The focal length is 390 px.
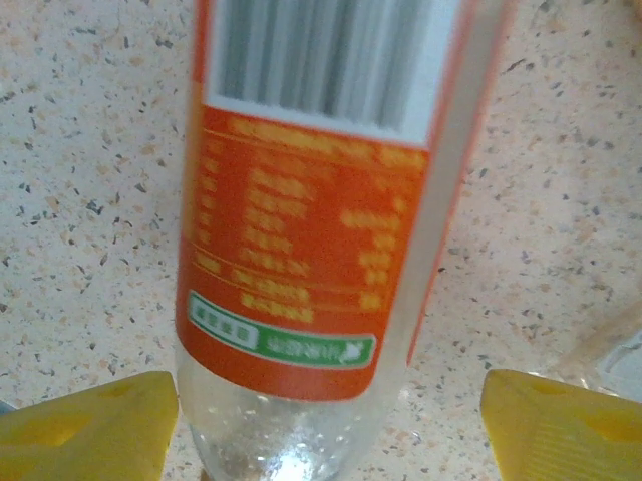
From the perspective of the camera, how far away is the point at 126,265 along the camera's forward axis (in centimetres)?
13.1

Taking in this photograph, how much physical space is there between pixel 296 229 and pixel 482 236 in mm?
76

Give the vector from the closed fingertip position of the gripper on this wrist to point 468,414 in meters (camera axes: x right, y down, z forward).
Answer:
(0.048, 0.023, 0.039)

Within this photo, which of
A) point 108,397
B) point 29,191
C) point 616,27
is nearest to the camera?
point 108,397

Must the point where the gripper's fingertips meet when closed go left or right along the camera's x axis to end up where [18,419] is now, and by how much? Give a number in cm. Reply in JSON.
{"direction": "left", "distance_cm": 5.4}

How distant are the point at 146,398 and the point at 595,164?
131mm

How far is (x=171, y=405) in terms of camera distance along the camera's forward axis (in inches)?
3.54

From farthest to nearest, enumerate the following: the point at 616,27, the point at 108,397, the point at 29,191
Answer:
the point at 29,191 → the point at 616,27 → the point at 108,397

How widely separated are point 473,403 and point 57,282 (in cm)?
14.8

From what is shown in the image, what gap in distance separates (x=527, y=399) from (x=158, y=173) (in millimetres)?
116

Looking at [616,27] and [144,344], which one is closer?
[616,27]

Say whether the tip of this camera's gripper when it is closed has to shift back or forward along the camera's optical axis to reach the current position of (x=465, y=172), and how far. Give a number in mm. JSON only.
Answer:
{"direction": "forward", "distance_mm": 23}

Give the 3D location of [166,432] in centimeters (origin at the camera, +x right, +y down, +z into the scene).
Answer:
(-3.5, 4.2, 8.8)

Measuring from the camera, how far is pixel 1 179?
12.8 cm

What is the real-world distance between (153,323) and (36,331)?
45 millimetres

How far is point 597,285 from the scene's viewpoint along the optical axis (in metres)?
0.120

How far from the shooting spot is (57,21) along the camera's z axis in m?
0.116

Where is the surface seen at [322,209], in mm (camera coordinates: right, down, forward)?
(0, -6, 65)

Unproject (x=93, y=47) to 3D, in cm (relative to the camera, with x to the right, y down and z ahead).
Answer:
(-6.9, -5.9, 11.7)

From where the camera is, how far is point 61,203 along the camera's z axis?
12.8 cm

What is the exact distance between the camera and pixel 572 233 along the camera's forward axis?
117mm

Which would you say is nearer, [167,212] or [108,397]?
[108,397]

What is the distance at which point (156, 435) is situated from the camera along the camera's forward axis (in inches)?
3.27

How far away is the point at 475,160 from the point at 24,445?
0.121m

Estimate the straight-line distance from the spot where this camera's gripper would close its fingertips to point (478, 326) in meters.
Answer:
0.059

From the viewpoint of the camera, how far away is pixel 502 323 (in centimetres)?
12.5

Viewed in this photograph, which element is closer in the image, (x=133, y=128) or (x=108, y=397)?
(x=108, y=397)
